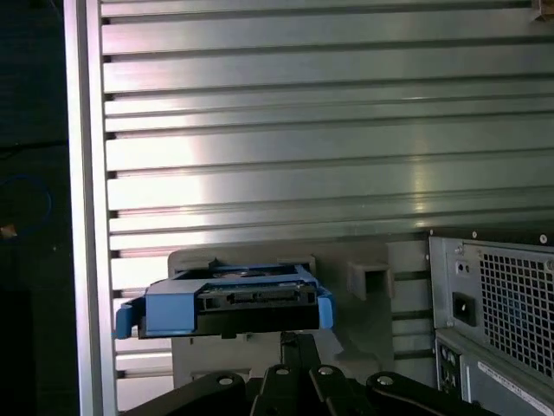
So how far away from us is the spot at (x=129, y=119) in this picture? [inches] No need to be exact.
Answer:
14 inches
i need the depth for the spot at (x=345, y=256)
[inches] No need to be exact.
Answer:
13 inches
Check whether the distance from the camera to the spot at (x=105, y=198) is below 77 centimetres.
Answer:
yes
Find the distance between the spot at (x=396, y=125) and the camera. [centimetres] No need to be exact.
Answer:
35 centimetres
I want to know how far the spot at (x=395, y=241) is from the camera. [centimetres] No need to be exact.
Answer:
35 centimetres
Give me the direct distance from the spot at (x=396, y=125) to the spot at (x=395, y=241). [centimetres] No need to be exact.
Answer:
12 centimetres
